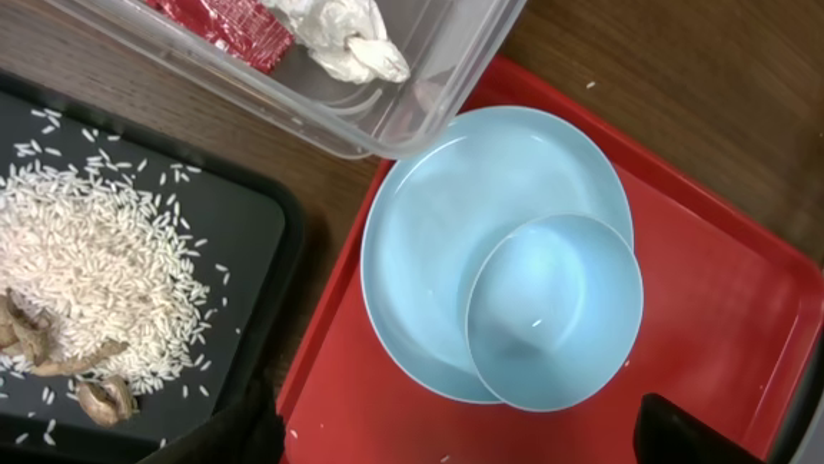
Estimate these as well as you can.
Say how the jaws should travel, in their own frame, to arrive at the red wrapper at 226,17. Go 10.5 cm left, 7.6 cm up and 16.4 cm forward.
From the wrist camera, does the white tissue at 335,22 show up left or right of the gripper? The answer is left.
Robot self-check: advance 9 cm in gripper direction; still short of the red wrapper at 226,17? Yep.
